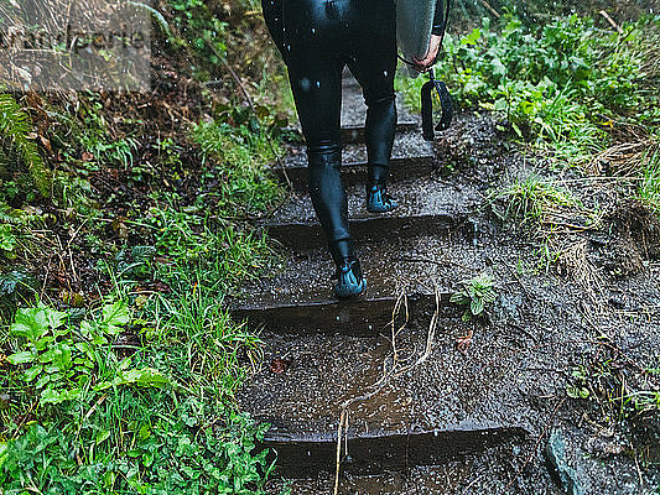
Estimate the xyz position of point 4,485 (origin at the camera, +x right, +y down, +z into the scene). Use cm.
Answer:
(-113, 83, 185)

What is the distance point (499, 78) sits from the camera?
12.6ft

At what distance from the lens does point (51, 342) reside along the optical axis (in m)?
2.15

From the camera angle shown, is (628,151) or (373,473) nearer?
(373,473)

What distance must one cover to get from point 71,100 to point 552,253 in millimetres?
2969

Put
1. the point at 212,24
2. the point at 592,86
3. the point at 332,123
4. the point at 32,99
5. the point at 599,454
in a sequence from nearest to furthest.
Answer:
the point at 599,454 < the point at 332,123 < the point at 32,99 < the point at 592,86 < the point at 212,24

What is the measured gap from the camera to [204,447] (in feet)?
6.87

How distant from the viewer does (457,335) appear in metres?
2.51

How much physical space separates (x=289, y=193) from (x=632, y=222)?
6.55 feet

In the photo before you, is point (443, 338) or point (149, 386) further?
point (443, 338)

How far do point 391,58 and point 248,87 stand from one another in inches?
111

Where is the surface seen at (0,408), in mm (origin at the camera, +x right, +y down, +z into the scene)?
(-1228, 602, 1981)

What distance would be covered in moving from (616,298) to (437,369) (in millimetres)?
910

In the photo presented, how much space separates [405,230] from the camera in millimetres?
3037

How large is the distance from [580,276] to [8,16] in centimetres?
343

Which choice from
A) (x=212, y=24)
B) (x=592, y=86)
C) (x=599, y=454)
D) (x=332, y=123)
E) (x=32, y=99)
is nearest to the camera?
(x=599, y=454)

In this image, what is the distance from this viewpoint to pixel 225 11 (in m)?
5.25

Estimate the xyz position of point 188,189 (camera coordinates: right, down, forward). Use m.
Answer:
(-0.90, -0.37, 3.37)

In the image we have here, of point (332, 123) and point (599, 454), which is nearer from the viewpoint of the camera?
point (599, 454)

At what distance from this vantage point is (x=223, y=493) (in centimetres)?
197

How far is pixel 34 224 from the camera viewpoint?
2.65 m

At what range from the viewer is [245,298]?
8.86 ft

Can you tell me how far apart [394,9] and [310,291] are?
4.50ft
